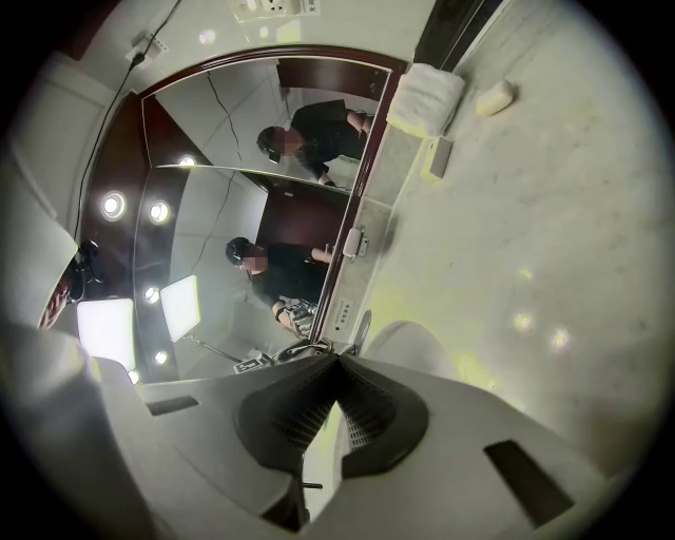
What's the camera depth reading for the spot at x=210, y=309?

1613 millimeters

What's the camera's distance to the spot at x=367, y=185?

414 millimeters

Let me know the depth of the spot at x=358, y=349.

399 millimeters

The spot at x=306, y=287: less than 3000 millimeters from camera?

yes

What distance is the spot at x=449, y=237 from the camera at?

176 millimeters

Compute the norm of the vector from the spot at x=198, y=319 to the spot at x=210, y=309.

873 millimeters

